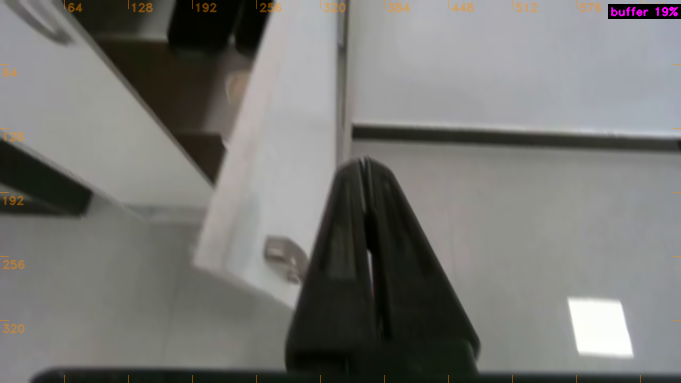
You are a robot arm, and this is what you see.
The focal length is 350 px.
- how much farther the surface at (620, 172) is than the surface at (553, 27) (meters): 0.413
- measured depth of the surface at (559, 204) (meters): 1.086
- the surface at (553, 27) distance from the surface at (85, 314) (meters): 1.417
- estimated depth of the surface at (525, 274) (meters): 1.007
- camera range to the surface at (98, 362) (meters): 0.946
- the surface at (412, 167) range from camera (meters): 1.151
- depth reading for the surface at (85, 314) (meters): 1.023
